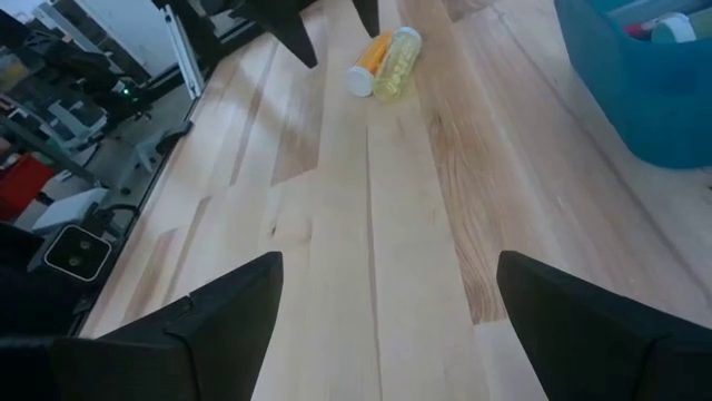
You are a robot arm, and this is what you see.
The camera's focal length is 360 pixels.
L/R offset to the yellow-green bottle at [394, 71]	Right 19 mm
the teal basket at [646, 78] left-right offset	Right 85 mm
TCP lateral offset to the orange bottle at [362, 72]	Left 7 mm
